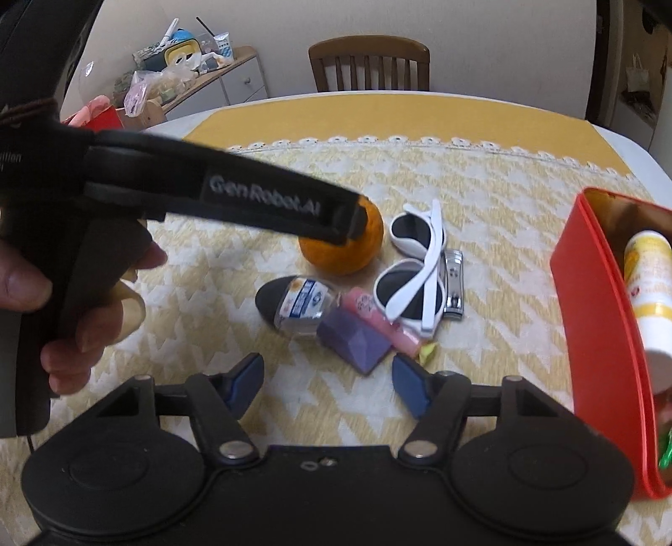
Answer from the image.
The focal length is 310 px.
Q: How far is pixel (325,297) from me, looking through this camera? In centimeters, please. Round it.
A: 18 centimeters
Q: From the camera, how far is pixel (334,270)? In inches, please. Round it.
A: 7 inches
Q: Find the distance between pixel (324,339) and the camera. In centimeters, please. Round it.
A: 17 centimeters
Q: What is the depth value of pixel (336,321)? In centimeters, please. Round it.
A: 17 centimeters
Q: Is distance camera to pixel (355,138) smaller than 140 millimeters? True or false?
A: false
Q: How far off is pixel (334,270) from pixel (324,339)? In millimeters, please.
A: 44 millimeters
